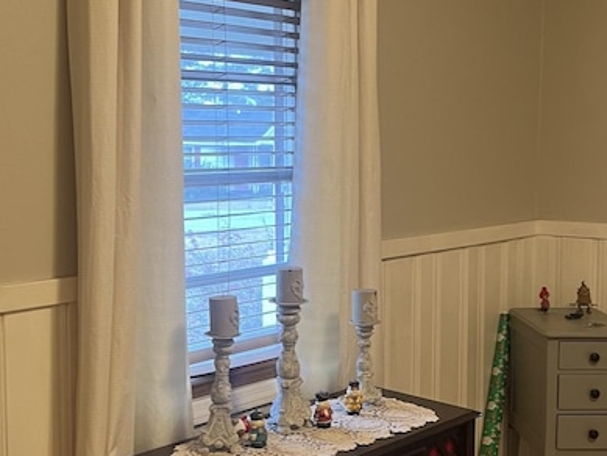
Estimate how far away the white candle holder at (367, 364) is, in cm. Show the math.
Opposite edges: (362, 325), (370, 404)
Real size ≈ 24.8 cm
Apparent size = √((370 - 362)² + (404 - 325)²) = 79 px
Focal length ≈ 970 px
Depth = focal length × real size / apparent size = 970 × 24.8 / 79 = 304.5 cm
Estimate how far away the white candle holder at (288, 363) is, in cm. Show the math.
Opposite edges: (290, 305), (290, 432)
Real size ≈ 35.7 cm
Apparent size = 432 - 305 = 127 px
Depth = focal length × real size / apparent size = 970 × 35.7 / 127 = 272.7 cm
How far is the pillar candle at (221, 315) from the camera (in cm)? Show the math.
Opposite edges: (224, 294), (223, 340)
Real size ≈ 12.1 cm
Apparent size = √((224 - 223)² + (340 - 294)²) = 46 px
Depth = focal length × real size / apparent size = 970 × 12.1 / 46 = 255.2 cm
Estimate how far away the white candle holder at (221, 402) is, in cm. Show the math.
Opposite edges: (219, 338), (218, 451)
Real size ≈ 29.8 cm
Apparent size = √((219 - 218)² + (451 - 338)²) = 113 px
Depth = focal length × real size / apparent size = 970 × 29.8 / 113 = 255.8 cm
